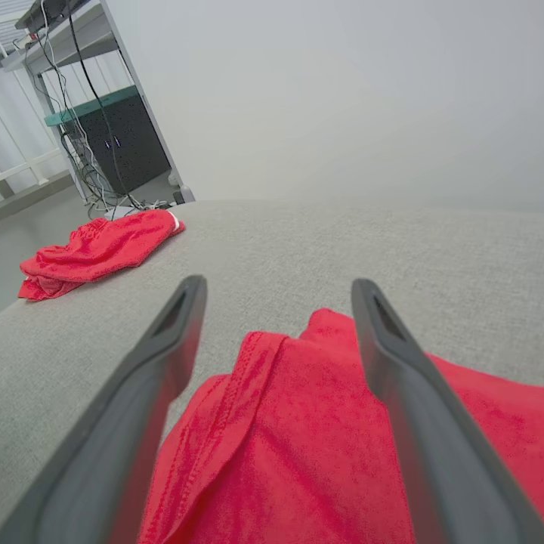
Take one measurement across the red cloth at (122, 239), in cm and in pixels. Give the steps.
True span ≈ 18.5 cm
Opposite edges: (27, 276), (176, 219)
Span in pixels = sqrt((176 - 27)^2 + (276 - 219)^2) = 160 px
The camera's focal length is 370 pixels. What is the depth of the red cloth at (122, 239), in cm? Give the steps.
Distance from the camera = focal length * true span / span in pixels = 370 * 18.5 / 160 = 42.8 cm
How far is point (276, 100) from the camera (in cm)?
74.6
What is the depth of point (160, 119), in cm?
100.8
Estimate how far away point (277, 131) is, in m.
0.79
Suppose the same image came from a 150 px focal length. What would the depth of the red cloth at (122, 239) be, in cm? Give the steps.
Distance from the camera = focal length * true span / span in pixels = 150 * 18.5 / 160 = 17.3 cm
